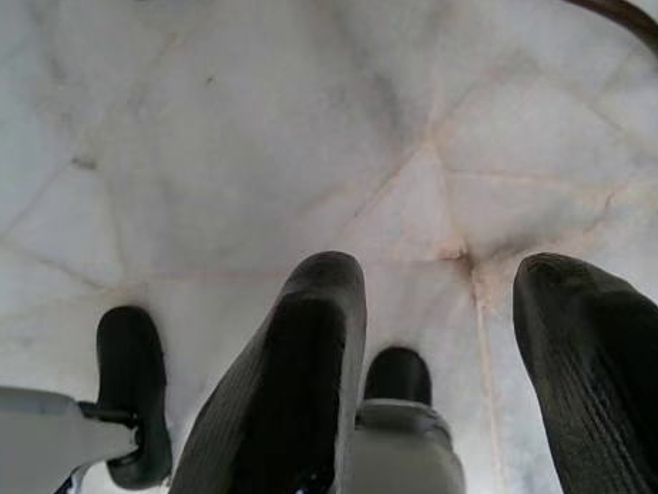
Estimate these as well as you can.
**Estimate the real-world distance between the spot at pixel [188, 194] and the spot at pixel [198, 90].**
Around 12.5 centimeters, point to point.

**What's the depth to the spot at pixel [69, 286]?**
The depth is 69.7 centimeters.

**the depth at the spot at pixel [188, 194]?**
That's 68.2 centimeters.

**Camera-to-spot at pixel [230, 377] range?**
Approximately 7.7 centimeters.

